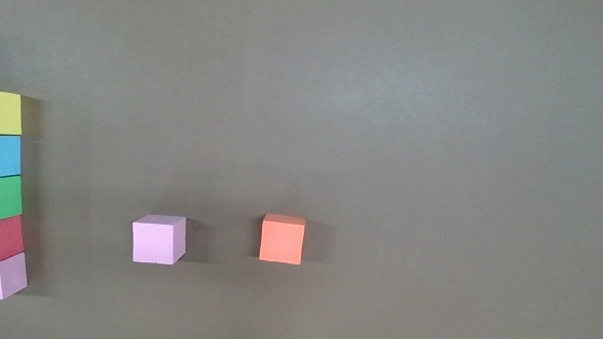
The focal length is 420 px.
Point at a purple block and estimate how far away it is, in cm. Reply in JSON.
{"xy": [158, 233], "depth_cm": 60.3}
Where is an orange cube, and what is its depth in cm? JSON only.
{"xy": [283, 231], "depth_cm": 60.7}
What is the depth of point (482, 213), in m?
0.658
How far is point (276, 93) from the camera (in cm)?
62.6
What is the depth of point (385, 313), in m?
0.693
